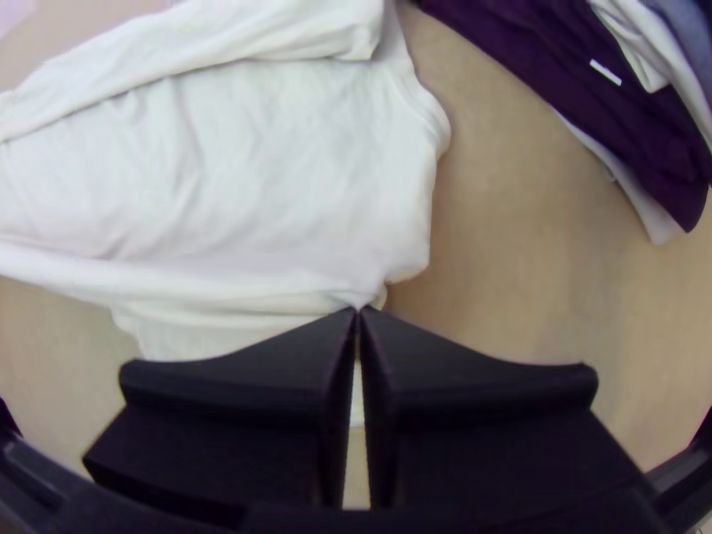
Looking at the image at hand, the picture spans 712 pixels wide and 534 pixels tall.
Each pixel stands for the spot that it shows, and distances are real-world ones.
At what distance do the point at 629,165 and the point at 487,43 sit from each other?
14.0 cm

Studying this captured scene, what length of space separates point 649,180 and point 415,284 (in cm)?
18.5

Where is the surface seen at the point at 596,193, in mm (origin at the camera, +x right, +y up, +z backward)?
(184, 50, -207)

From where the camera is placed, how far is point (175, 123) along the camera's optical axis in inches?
8.17

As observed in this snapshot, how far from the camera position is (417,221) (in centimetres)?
19.5

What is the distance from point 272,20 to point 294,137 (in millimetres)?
88

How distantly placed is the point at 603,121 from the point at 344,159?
0.606 feet

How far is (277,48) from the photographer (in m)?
0.19

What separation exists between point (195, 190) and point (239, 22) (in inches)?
4.96

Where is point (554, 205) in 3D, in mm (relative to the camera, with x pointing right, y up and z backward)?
(141, 40, -209)

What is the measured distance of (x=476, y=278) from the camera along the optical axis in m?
0.21

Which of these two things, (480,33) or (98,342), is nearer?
(480,33)

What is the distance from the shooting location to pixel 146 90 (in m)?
0.21

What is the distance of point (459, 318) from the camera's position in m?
0.21

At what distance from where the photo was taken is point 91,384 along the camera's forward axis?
0.746 feet

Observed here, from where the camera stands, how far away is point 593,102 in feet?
0.56

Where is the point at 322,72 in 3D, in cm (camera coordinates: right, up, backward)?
(-2.3, 12.9, -20.1)

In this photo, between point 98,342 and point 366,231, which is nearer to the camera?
point 366,231

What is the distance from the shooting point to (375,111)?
20.1 cm

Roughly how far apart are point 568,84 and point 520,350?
0.626 ft
